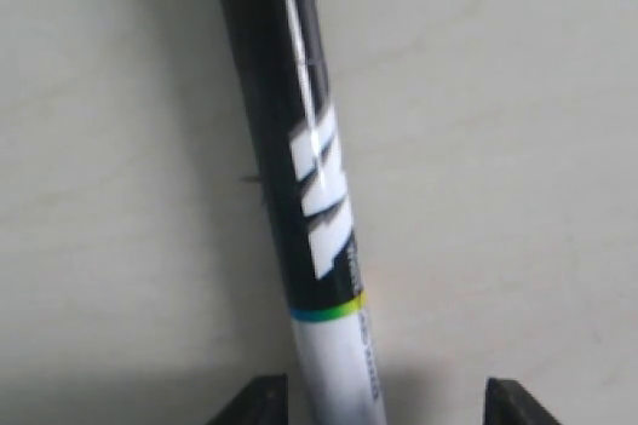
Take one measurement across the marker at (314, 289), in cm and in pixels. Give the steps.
Physical size ≈ 1.4 cm
Edge pixels: (286, 295), (361, 279)
Size in the image = √((361 - 286)² + (295 - 279)²) = 77 px
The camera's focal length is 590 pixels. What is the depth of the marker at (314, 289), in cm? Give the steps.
Distance = focal length · physical size / size in the image = 590 · 1.4 / 77 = 10.7 cm
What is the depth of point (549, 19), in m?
0.106
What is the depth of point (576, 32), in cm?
10.7
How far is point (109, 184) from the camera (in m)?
0.113
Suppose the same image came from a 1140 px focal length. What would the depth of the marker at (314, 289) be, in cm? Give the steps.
Distance = focal length · physical size / size in the image = 1140 · 1.4 / 77 = 20.7 cm
